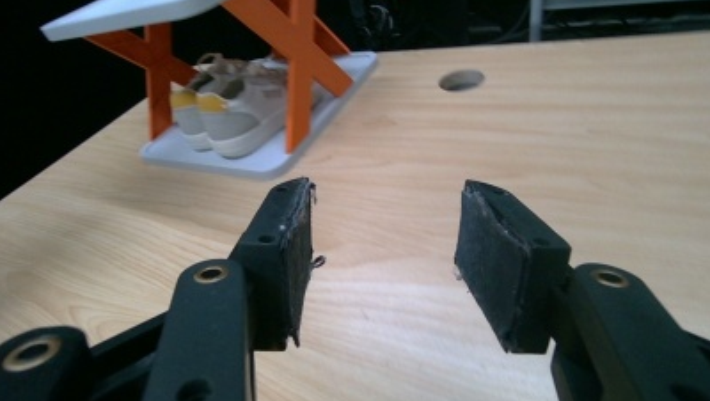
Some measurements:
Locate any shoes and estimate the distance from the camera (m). <231, 103>, 0.380 meters
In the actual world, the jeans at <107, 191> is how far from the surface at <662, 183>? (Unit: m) Not found.
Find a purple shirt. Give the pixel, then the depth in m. Not in this picture.
